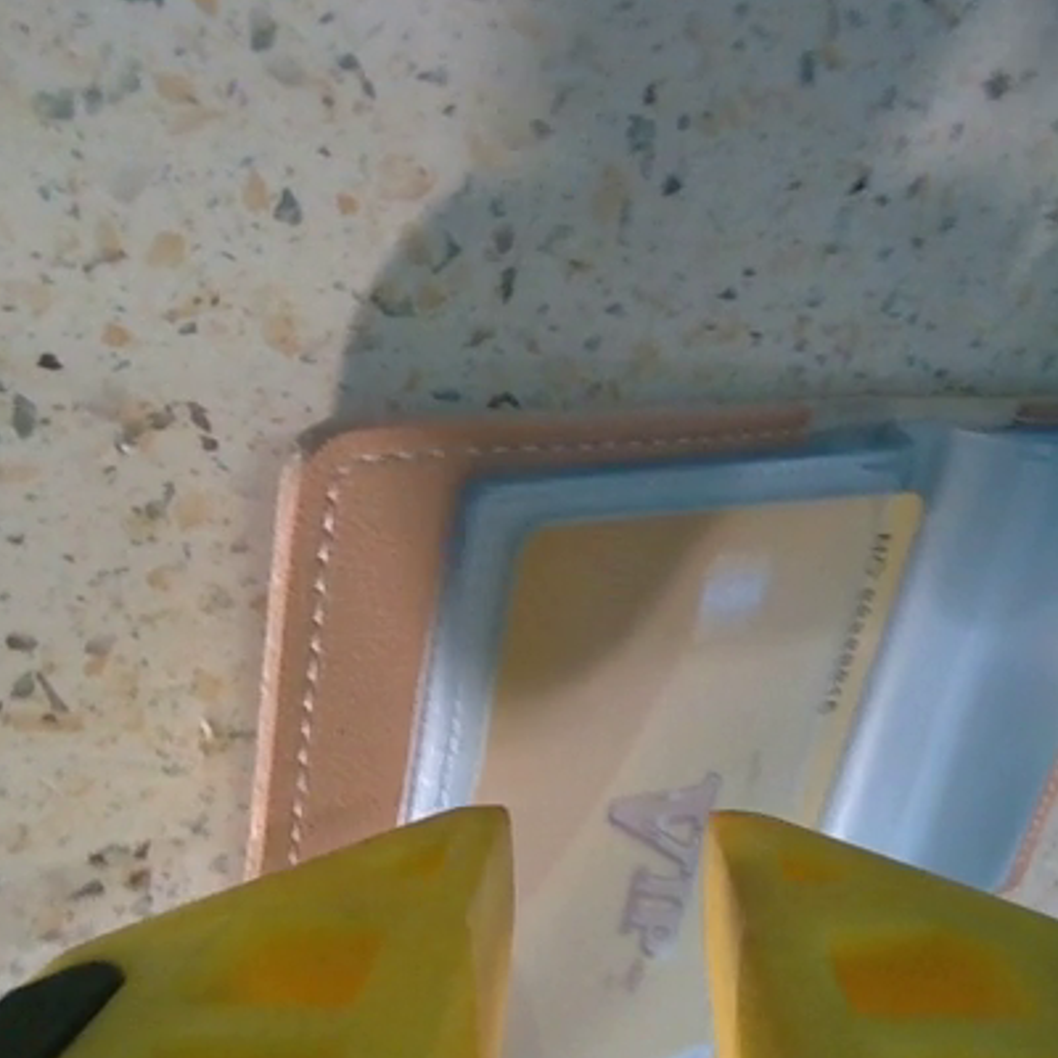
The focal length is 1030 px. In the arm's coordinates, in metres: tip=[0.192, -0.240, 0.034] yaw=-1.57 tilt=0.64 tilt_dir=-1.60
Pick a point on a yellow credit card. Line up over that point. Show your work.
Yellow credit card: pixel (670, 649)
Going straight down, the gripper lands at: (524, 778)
Gap right in the image ~ 0.017 m
Gap up in the image ~ 0.009 m
Image right, in the arm's axes = (cos(yaw), sin(yaw)) = (cos(-1.57), sin(-1.57)) = (0.001, -1.000)
Image up, in the arm's axes = (-sin(yaw), cos(yaw)) = (1.000, 0.001)
Move = gap right * image right + gap up * image up = 0.017 * (0.001, -1.000) + 0.009 * (1.000, 0.001) = (0.009, -0.017) m
Goal = tip + move = (0.192, -0.240) + (0.009, -0.017) = (0.201, -0.257) m
Length of the move = sqrt(0.009**2 + (-0.017)**2) = 0.019 m
Lined up already (within 0.02 m)? 0.019 < 0.02, so yes
